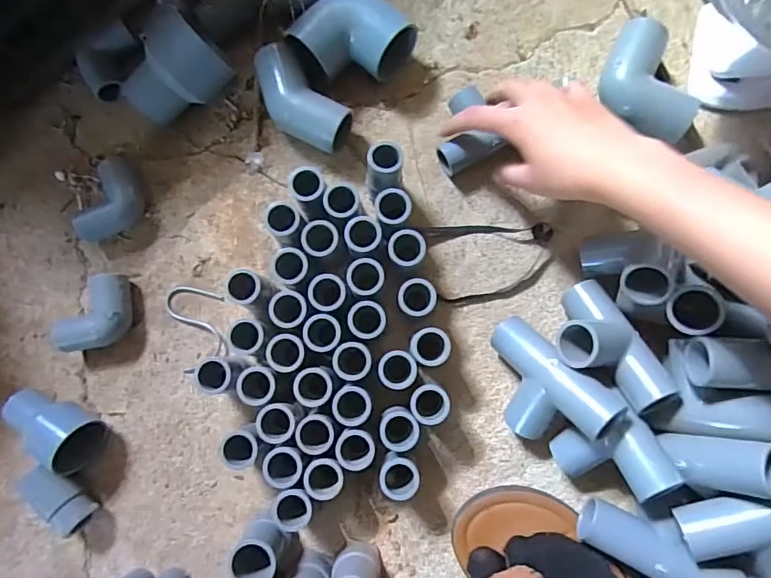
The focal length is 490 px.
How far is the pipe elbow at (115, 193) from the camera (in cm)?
41.8
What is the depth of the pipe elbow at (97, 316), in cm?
40.7
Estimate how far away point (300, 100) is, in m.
0.40
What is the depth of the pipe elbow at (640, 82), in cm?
41.9
